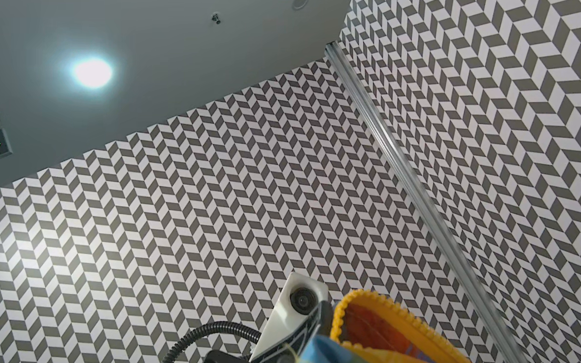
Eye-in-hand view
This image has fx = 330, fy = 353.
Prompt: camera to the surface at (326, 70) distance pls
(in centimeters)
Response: 88.4cm

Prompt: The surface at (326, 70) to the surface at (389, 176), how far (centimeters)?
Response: 31.1cm

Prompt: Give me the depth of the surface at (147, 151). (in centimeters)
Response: 75.2cm

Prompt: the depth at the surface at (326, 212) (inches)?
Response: 30.9in

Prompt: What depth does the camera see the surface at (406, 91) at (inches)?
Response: 28.8in

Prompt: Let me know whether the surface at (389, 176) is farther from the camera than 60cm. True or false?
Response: true

